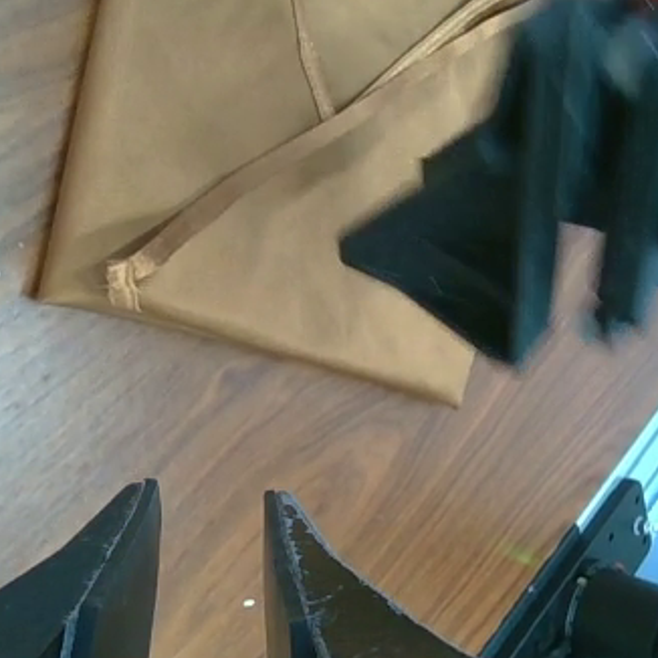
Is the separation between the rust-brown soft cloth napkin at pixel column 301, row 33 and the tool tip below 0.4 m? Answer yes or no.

yes

